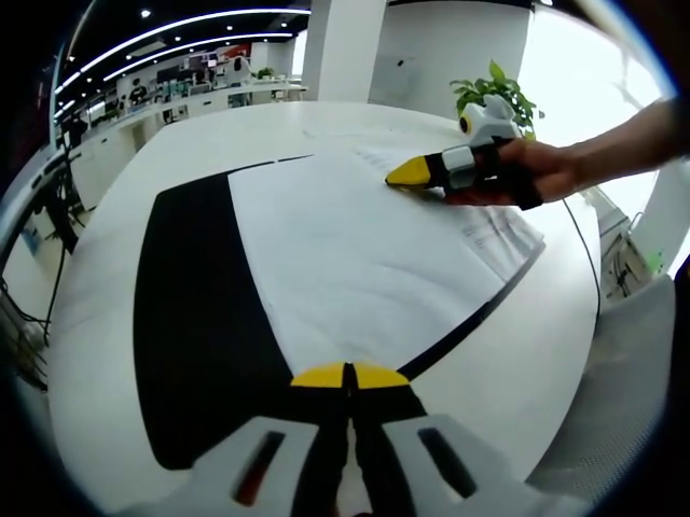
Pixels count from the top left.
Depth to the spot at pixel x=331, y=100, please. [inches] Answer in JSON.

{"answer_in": 90.5}

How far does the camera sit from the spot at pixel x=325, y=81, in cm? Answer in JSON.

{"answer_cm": 206.2}

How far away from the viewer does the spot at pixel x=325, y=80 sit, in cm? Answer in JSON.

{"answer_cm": 205.2}

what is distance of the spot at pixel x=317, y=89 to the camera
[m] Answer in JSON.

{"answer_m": 2.129}

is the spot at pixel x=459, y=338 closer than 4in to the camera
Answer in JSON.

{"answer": false}

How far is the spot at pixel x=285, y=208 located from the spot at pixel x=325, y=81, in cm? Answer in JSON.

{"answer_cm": 275.9}

